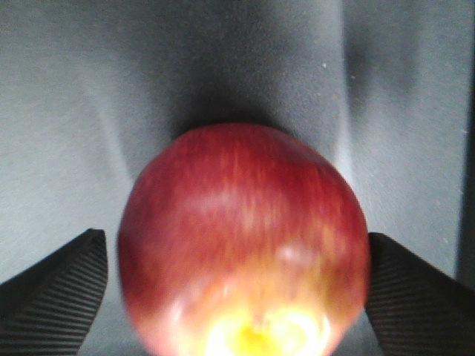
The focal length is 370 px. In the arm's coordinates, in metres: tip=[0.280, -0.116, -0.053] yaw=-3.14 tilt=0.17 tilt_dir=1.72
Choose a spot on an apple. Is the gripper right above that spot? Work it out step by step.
Apple: pixel (243, 246)
Where the gripper would land: (238, 260)
Error right in the picture ≈ 0.000 m
Error up in the picture ≈ 0.024 m
Picture right, in the arm's axes = (cos(yaw), sin(yaw)) = (cos(-3.14), sin(-3.14)) = (-1.000, -0.002)
Picture up, in the arm's axes = (-sin(yaw), cos(yaw)) = (0.002, -1.000)
Move = error right · picture right + error up · picture up = 0.000 · (-1.000, -0.002) + 0.024 · (0.002, -1.000) = (0.000, -0.024) m
New position = tip + move = (0.280, -0.116) + (0.000, -0.024) = (0.280, -0.140) m
Distance to move = √(0.000² + (-0.024)²) = 0.024 m
Lined up (within 0.02 m)? 0.024 ≥ 0.02, so no
